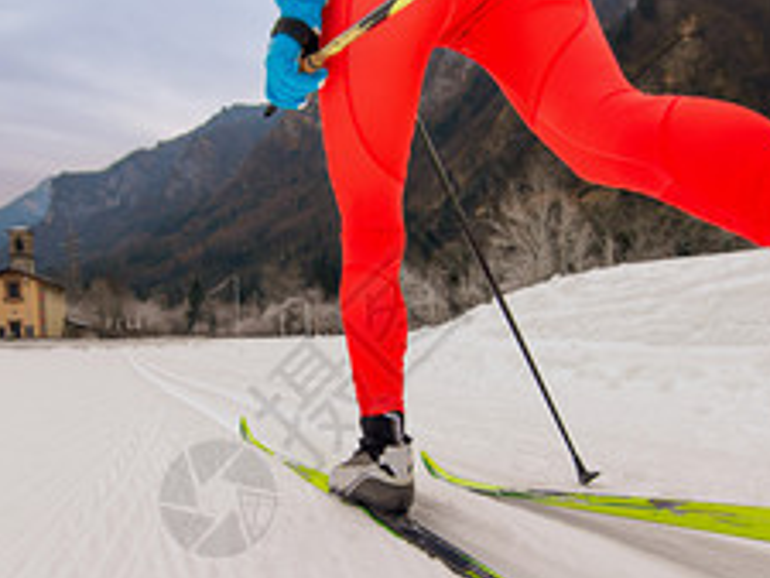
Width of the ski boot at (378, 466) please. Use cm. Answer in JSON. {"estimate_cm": 11.1}
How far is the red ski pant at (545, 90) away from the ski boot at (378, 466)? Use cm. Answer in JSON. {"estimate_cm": 62.1}
